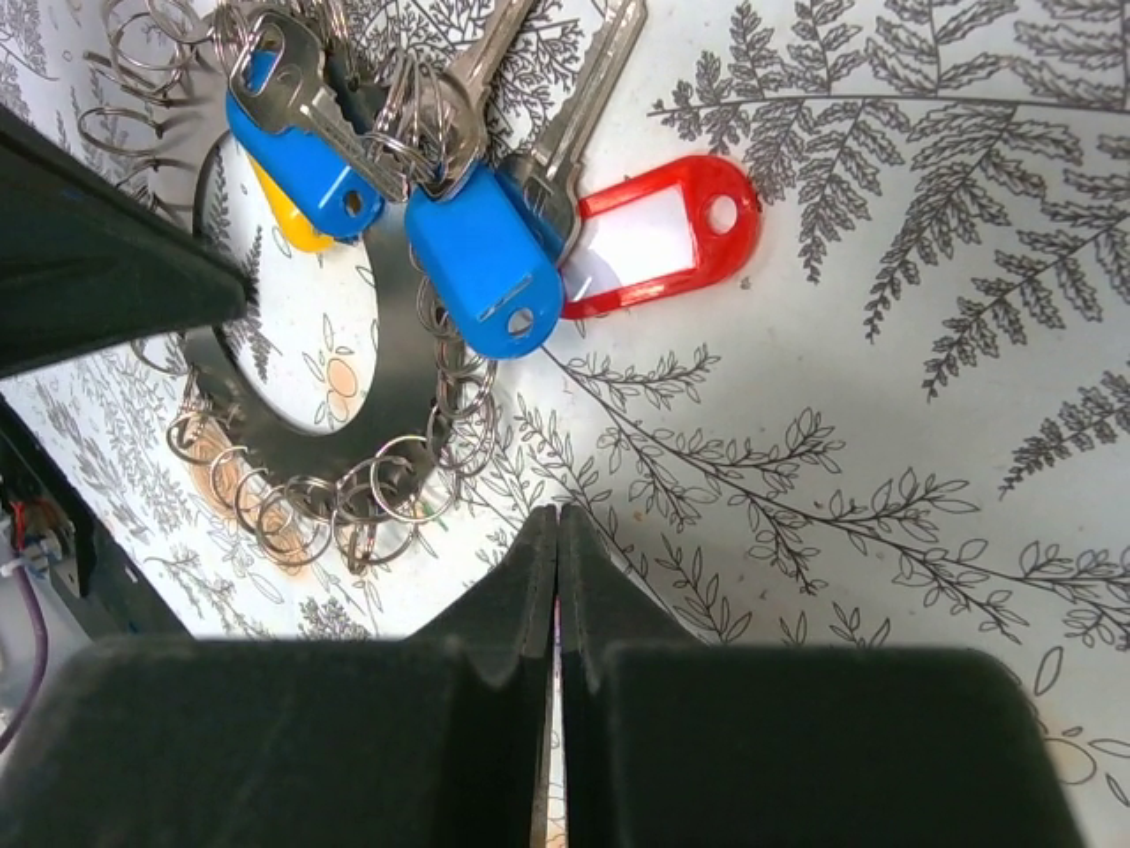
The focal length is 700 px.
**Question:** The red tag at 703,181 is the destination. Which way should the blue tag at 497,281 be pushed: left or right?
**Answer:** Right.

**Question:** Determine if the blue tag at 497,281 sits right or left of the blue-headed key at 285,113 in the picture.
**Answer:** Right.

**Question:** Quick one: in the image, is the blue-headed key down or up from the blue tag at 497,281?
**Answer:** Up.

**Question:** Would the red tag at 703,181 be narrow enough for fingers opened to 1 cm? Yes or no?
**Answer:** No.

